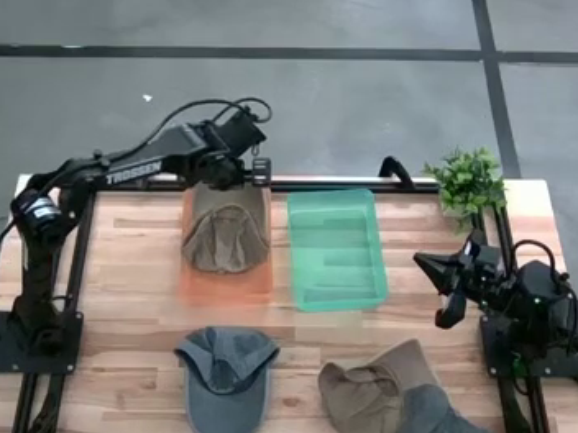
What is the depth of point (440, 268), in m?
0.887
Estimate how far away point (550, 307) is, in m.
0.832
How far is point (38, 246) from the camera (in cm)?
74.3
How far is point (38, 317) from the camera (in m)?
0.896
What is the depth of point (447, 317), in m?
0.844
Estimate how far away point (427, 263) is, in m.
0.895
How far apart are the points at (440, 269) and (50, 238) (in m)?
0.618
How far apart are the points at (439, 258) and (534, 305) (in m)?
0.167
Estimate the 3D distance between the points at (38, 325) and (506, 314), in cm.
79.5
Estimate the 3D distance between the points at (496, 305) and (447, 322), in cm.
9.2
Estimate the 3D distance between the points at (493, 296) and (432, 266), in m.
0.107
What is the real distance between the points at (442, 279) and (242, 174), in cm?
41.7
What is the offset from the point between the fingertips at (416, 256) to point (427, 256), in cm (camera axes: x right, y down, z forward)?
1.8, 0.0, -0.8
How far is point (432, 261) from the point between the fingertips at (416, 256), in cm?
3.0
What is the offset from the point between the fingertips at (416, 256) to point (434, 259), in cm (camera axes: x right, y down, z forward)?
2.8, 0.6, -1.0
